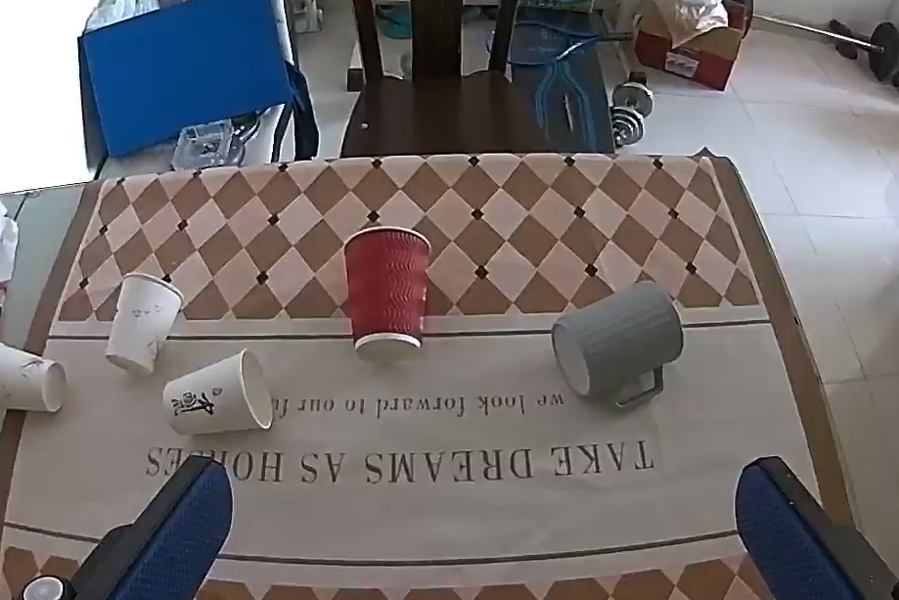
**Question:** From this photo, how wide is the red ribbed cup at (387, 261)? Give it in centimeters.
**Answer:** Looks like 7.5 cm.

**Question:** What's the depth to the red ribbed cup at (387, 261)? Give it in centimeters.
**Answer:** Estimated at 57.4 cm.

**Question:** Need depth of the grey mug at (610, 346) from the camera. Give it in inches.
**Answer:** The depth is 20.9 in.

